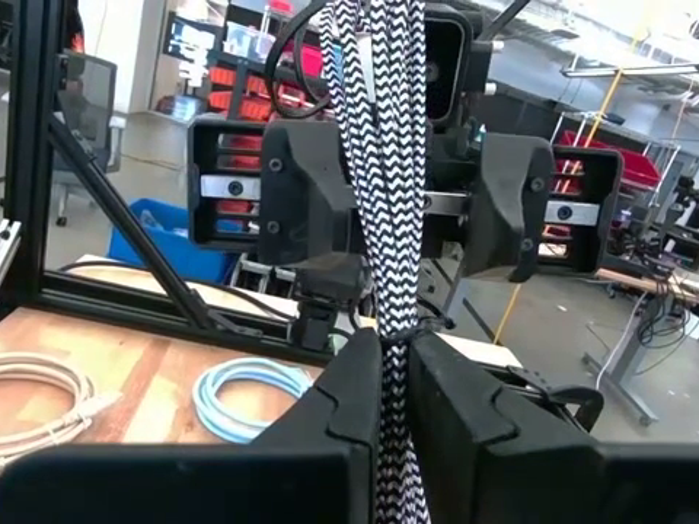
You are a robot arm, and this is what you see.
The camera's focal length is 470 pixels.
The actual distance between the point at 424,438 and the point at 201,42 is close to 510 centimetres.
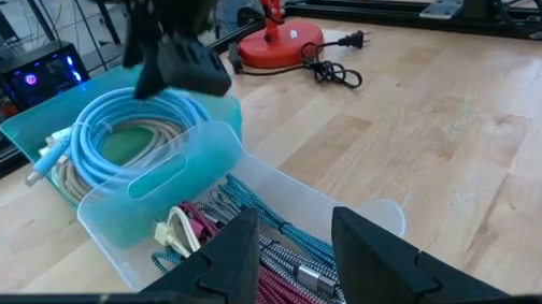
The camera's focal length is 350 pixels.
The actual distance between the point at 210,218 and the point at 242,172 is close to 6 centimetres.
